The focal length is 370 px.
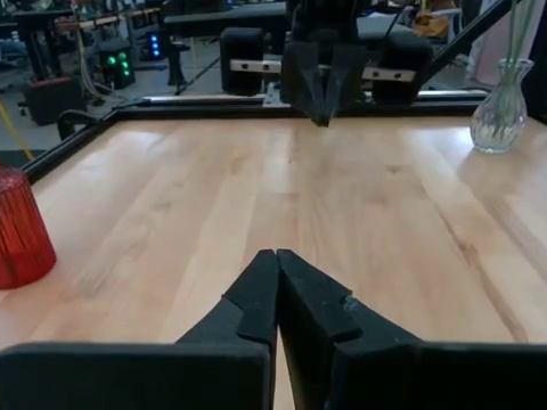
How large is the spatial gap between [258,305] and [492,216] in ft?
1.239

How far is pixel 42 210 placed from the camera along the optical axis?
1.320 feet

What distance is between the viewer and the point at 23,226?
28.1 centimetres

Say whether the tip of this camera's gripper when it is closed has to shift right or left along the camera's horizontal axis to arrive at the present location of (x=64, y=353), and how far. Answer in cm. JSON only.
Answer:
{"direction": "left", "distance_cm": 2.0}

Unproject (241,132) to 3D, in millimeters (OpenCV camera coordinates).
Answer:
(-55, -120, 614)

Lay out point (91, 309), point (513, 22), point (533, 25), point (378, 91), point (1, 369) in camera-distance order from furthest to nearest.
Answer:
point (533, 25) > point (513, 22) > point (378, 91) > point (91, 309) > point (1, 369)

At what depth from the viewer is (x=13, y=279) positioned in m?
0.285

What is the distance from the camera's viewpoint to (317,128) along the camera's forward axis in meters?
0.619

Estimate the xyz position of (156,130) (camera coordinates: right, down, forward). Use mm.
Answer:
(-207, -132, 638)

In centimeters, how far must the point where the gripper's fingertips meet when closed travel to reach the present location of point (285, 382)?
14.1

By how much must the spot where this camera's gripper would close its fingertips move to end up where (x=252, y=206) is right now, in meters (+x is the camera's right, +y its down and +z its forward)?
(-0.024, -0.018, 0.295)

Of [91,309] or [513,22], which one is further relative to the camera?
[513,22]

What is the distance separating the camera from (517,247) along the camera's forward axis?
33.7cm

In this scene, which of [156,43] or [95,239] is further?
[156,43]

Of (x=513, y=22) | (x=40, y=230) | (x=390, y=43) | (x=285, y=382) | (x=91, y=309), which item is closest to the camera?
(x=285, y=382)

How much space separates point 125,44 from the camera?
468.7cm

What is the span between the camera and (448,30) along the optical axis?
11.322ft

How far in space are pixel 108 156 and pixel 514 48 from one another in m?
0.549

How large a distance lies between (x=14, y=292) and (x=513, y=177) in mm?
533

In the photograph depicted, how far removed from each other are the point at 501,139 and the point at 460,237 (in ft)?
0.738

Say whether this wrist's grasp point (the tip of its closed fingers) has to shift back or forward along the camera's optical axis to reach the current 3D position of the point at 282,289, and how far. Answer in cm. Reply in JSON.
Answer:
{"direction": "back", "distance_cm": 2.3}

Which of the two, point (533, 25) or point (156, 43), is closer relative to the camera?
point (533, 25)

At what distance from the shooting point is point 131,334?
251mm

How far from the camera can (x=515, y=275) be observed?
0.306m

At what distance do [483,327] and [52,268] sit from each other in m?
0.344

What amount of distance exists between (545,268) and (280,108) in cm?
46.7

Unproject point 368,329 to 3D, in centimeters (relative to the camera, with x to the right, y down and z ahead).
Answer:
(1.6, 2.1, 6.3)
